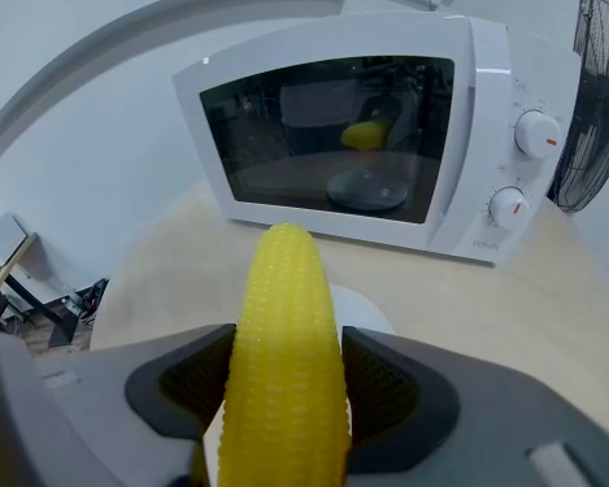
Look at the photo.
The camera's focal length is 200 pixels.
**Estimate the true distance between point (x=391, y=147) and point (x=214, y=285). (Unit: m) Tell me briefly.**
Straight-line distance, point (x=391, y=147) to point (x=214, y=285): 0.269 metres.

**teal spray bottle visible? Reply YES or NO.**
NO

